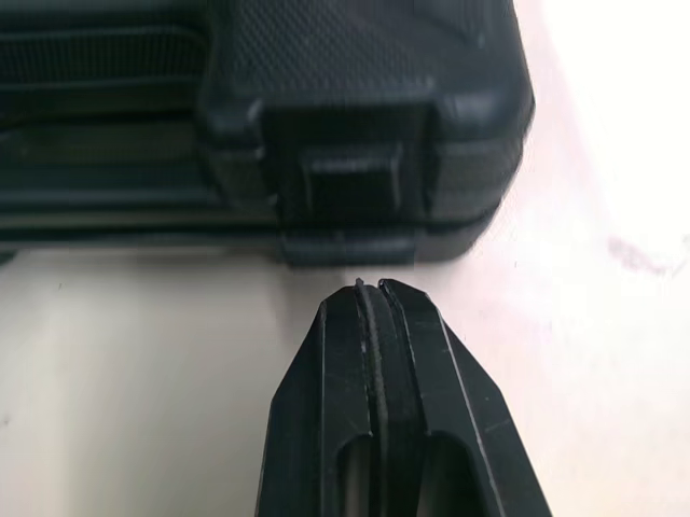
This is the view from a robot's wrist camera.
As the crow flies, the point at 541,316 to the latch at 352,179 is 6.7 cm.
The estimated depth of the latch at 352,179 from the camera is 7.6 cm.
Of the two, the point at 560,248 and the point at 512,164, the farther is the point at 560,248.
Of the point at 441,206 and the point at 541,316, the more distant from the viewpoint is the point at 541,316.
The distance from the camera to the point at 515,108 is 6.8 cm.
